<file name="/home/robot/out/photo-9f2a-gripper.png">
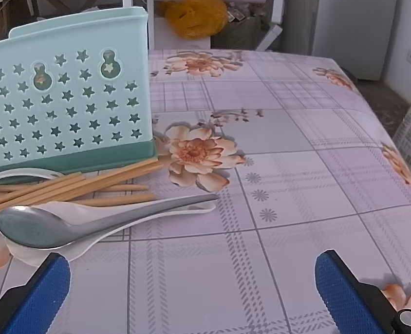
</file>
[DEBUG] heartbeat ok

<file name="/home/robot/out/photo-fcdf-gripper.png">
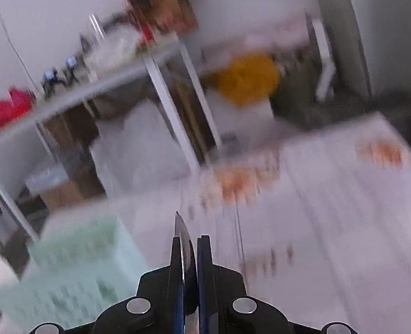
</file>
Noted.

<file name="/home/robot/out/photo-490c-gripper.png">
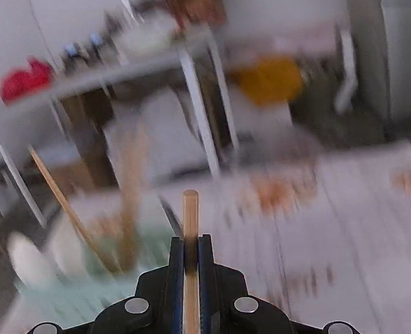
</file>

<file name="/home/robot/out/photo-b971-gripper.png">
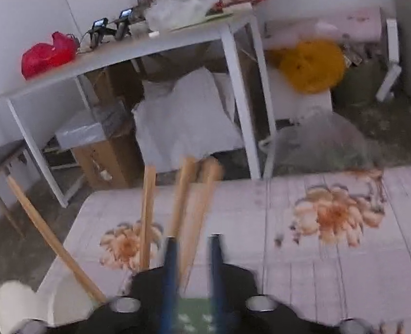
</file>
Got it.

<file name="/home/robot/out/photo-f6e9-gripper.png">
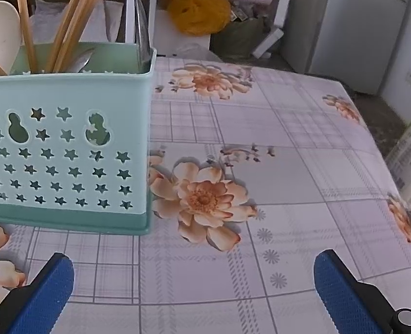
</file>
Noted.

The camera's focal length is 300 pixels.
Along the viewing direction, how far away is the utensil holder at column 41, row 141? 7.2 in
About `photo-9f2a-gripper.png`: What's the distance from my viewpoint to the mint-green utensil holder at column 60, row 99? 9.1 in
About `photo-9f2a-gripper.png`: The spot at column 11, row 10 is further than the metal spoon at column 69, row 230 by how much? 50.1 in
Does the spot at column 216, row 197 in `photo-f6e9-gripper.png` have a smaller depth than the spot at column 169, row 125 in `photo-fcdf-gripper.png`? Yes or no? yes
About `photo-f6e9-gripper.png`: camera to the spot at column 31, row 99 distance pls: 6.3 in
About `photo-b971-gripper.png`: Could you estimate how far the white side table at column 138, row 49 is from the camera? 35.2 in
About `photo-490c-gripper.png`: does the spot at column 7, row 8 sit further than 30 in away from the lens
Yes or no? yes
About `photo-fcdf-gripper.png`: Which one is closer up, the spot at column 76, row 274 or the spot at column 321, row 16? the spot at column 76, row 274
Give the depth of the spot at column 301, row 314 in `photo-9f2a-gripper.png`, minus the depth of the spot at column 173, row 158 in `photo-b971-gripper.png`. -55.2 in
